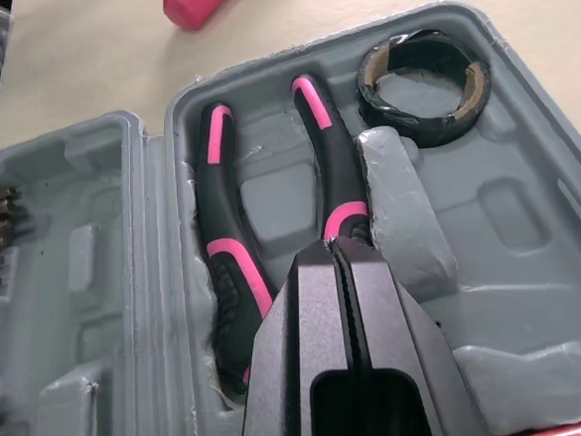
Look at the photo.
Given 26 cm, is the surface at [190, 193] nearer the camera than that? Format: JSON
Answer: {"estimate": true}
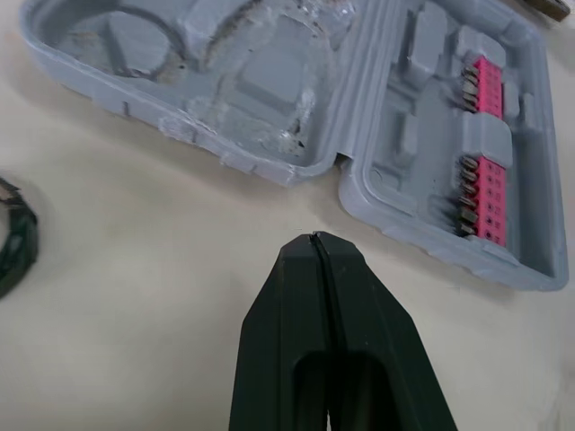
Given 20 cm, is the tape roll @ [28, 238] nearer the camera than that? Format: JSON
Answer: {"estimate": true}
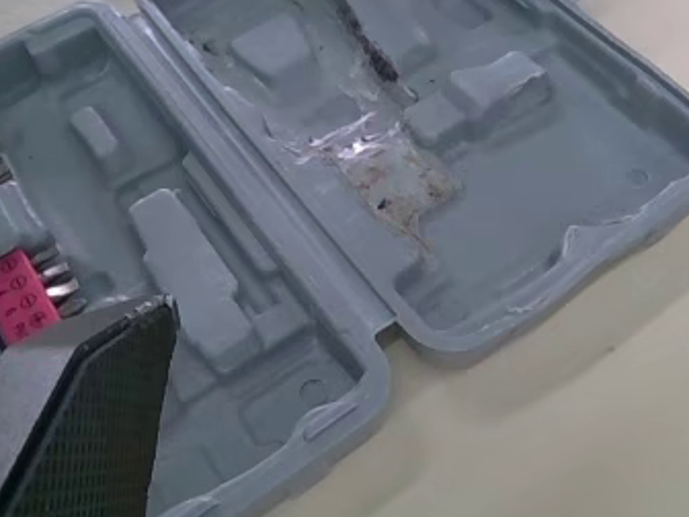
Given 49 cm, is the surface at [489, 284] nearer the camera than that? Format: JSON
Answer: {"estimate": true}
